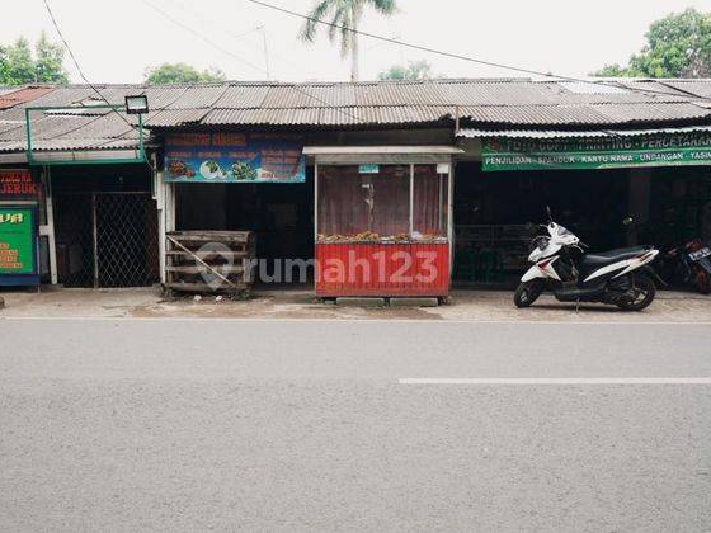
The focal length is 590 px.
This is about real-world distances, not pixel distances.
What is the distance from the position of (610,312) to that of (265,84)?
30.9 feet

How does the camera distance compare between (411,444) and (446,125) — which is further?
(446,125)

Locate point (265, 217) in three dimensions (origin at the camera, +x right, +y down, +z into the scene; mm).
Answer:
(-2258, -1232, 14709)

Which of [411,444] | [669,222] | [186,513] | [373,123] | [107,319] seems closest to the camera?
[186,513]

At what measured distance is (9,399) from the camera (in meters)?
4.62

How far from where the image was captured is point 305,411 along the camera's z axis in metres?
4.48

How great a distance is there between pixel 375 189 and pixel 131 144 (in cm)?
444

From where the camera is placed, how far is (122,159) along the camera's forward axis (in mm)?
10190

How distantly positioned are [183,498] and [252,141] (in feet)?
26.4

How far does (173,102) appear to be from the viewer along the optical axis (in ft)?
42.8

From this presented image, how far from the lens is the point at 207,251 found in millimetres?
10400

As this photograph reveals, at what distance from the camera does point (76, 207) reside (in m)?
12.0

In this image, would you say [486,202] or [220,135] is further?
[486,202]

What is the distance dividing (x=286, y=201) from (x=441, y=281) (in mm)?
5988

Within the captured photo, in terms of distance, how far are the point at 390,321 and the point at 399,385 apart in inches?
129

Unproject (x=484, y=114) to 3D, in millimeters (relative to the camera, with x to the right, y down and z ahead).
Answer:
(2299, -2722, 10741)

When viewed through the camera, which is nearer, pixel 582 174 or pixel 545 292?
pixel 545 292

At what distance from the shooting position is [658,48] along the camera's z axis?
2869 cm

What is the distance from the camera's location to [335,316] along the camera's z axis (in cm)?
884

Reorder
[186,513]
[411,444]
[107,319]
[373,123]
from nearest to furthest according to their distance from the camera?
[186,513] → [411,444] → [107,319] → [373,123]

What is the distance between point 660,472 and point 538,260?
6.10 metres

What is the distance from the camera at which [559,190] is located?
1450 cm

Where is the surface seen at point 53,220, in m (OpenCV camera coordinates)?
(-5.91, -0.91, 11.19)
